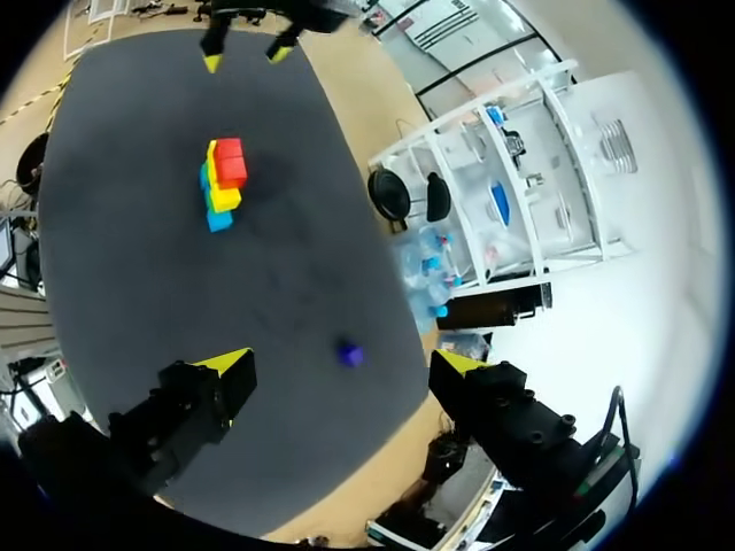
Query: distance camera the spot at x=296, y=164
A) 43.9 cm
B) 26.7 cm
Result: A) 43.9 cm
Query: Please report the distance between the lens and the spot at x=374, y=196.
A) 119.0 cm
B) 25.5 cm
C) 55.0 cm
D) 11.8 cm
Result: A) 119.0 cm
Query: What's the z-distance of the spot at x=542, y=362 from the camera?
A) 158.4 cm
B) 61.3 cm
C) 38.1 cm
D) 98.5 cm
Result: A) 158.4 cm
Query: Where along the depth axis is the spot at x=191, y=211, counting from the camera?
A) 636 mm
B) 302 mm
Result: B) 302 mm
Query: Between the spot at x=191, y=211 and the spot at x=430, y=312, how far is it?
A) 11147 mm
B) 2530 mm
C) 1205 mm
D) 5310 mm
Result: C) 1205 mm
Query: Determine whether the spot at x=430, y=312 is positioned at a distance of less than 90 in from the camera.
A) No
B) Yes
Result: B) Yes
